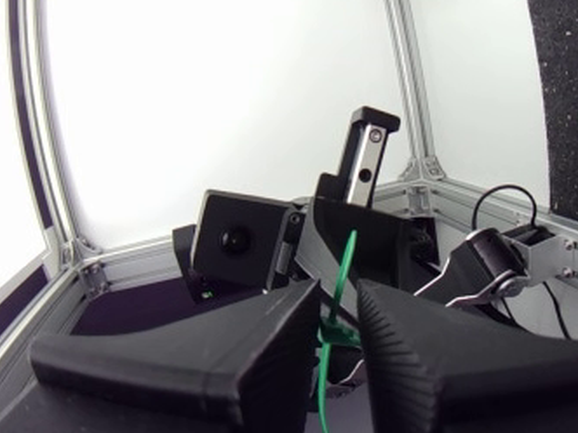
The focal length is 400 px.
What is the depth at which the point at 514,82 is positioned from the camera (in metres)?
0.469

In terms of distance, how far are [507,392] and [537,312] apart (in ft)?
2.098

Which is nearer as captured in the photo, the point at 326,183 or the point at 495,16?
the point at 326,183

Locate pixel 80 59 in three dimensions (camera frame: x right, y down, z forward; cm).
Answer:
(-42.1, -29.3, 65.9)

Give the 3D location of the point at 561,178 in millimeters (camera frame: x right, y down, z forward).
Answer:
(342, -43, 413)

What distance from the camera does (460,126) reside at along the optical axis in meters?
0.648

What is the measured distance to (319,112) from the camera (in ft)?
2.500

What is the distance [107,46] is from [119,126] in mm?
161

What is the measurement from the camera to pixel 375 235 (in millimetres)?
175

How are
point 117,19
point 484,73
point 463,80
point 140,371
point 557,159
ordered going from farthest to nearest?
point 117,19 > point 463,80 > point 484,73 > point 557,159 > point 140,371

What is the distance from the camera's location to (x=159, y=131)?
72.3cm

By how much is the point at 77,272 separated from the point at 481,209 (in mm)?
734

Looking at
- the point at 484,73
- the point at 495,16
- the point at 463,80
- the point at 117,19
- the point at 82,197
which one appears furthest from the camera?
the point at 82,197

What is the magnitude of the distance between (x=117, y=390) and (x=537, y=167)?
22.47 inches

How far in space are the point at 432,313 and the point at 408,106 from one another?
2.498 feet

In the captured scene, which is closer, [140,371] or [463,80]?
[140,371]

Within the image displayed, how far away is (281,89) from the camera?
2.426 feet

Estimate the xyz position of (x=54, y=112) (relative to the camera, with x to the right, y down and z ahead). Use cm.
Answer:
(-47.7, -19.4, 67.4)

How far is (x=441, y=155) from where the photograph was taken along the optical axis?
75.1cm

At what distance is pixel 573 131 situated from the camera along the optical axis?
1.218 feet

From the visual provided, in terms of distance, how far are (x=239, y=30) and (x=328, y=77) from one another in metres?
0.200

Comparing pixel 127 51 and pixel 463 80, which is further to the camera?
pixel 127 51

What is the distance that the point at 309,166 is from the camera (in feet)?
2.582
